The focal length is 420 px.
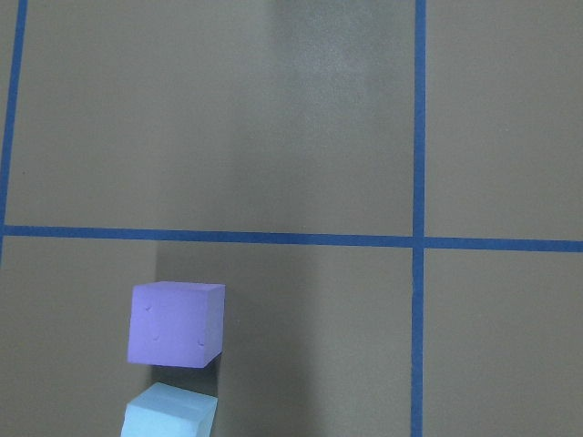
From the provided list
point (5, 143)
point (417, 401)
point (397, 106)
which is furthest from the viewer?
point (5, 143)

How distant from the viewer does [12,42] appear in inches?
16.82

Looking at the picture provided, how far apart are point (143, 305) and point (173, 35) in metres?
0.262

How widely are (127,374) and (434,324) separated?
28.3 cm

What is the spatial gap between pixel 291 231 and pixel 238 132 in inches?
4.23

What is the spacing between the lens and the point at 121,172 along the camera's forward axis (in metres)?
0.405

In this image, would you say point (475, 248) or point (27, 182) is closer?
point (475, 248)

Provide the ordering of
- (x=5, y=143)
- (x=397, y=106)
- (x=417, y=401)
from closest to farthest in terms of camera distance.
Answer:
(x=417, y=401) → (x=397, y=106) → (x=5, y=143)

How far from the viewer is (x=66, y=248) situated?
40.3 cm

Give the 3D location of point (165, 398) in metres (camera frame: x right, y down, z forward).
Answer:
(-0.106, 0.152, 0.352)

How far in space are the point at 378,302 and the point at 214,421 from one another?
182 millimetres

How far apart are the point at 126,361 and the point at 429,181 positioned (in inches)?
12.75

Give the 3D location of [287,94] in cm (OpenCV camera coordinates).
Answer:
(-0.4, -11.7, 39.9)

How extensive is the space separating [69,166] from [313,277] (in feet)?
0.855

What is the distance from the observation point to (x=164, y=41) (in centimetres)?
41.4

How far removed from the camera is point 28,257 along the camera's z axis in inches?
15.95

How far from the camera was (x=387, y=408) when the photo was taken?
36.6 cm

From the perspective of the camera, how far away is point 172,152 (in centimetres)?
40.3

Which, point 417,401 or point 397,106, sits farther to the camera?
point 397,106

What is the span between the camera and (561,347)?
1.178 ft

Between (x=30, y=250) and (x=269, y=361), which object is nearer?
(x=269, y=361)

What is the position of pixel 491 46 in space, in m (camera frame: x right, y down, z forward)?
(0.185, -0.157, 0.387)

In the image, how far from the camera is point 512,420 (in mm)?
357
